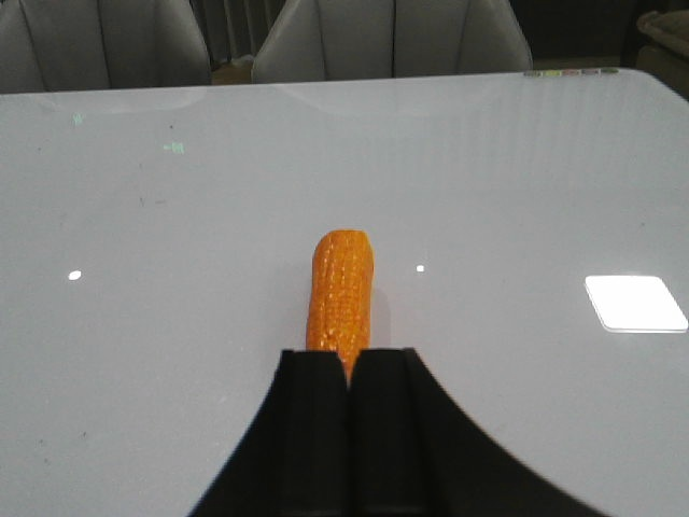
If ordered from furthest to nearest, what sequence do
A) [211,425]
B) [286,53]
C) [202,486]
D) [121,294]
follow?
1. [286,53]
2. [121,294]
3. [211,425]
4. [202,486]

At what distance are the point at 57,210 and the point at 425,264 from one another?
1.219ft

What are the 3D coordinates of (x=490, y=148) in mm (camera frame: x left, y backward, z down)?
(-168, -599, -110)

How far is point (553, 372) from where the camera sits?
321 millimetres

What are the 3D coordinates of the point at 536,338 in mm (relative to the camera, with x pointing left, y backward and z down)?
(-127, -345, 60)

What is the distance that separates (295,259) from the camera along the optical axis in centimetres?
43.7

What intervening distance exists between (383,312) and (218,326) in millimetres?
117

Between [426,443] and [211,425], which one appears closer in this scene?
[426,443]

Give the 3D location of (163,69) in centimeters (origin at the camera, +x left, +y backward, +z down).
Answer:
(37.1, -111.4, -36.8)

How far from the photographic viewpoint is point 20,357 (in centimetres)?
35.8

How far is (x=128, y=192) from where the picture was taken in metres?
0.56

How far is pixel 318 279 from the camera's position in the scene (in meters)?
0.35

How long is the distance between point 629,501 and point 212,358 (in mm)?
245

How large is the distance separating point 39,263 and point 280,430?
442mm

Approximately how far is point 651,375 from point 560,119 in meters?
0.42

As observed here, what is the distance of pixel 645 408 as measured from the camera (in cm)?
29.5

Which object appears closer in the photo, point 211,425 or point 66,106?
point 211,425

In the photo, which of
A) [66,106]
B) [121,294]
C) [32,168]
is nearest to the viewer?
[121,294]

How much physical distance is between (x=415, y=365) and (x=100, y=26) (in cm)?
126.0

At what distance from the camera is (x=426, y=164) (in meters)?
0.57

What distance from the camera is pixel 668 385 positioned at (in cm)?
30.8

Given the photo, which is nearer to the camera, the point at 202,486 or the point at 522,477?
the point at 522,477

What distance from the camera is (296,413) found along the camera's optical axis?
0.09 metres
